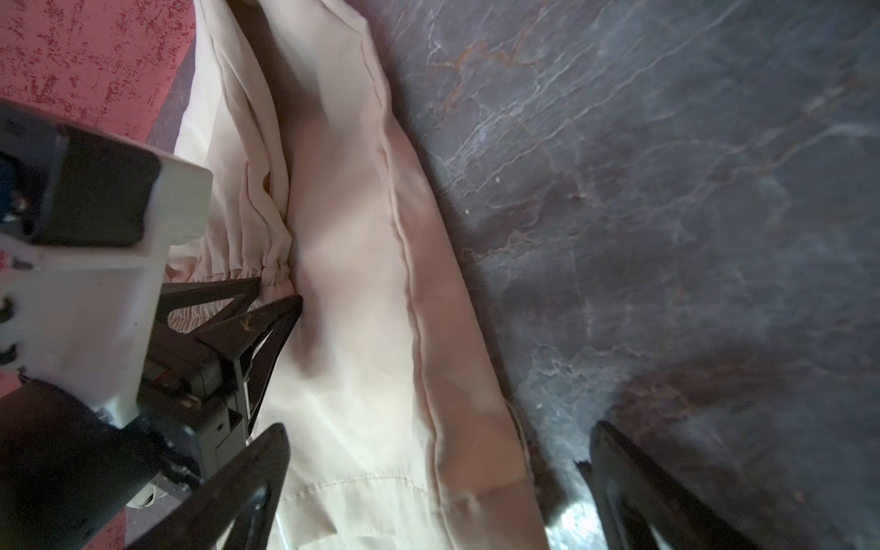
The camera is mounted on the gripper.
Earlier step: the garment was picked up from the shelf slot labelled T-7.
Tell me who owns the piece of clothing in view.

I can't tell who owns it from the photo.

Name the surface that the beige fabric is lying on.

a dark grey marbled surface

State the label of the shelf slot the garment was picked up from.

The garment was picked up from the slot labelled T-7.

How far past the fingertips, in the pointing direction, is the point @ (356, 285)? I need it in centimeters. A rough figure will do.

9 cm along the approach axis.

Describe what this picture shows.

A beige piece of fabric with stitched seams and a gathered section lies on a dark grey, white-veined surface, with a black and white robotic gripper at the left, dark gripper tips at the bottom edge and a reddish area in the corner.

